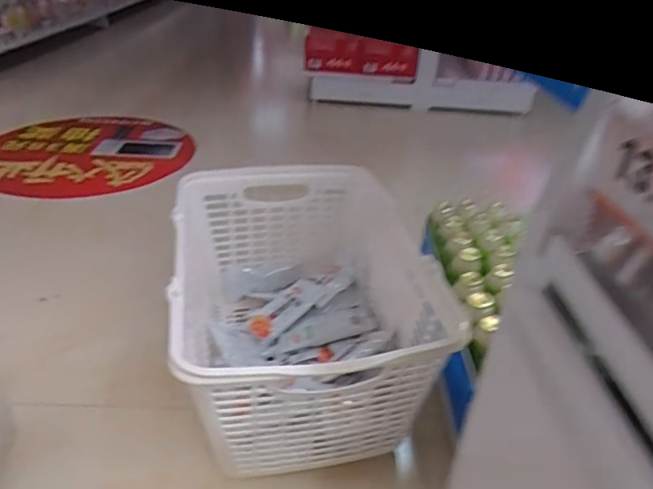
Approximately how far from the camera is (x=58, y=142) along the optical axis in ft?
4.88

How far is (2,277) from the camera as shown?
1178 mm

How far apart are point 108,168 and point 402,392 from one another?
43.28 inches

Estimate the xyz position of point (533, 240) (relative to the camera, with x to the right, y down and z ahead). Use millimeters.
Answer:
(163, -3, 390)

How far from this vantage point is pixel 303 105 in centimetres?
253.8

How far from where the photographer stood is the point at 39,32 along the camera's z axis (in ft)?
7.24

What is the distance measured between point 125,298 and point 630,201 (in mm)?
1020

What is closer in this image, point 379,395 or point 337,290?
point 379,395

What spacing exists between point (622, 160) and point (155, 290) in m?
0.98

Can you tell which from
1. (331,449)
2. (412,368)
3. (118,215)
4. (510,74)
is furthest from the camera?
(510,74)

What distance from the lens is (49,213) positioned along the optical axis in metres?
1.21

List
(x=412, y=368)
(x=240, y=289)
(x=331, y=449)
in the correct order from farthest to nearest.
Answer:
(x=240, y=289), (x=331, y=449), (x=412, y=368)

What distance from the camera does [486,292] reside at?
627 mm

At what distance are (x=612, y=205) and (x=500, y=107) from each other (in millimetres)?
1729

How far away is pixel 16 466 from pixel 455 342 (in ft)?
1.86

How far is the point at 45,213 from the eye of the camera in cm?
121.0

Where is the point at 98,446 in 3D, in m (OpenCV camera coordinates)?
(-0.297, 0.265, 0.659)

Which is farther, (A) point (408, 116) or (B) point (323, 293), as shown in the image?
(A) point (408, 116)

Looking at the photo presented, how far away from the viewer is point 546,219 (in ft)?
1.25

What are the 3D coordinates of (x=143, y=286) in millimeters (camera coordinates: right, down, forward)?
(-400, 92, 1106)

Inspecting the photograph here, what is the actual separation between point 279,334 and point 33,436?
1.128ft

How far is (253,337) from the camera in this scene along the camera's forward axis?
0.74m
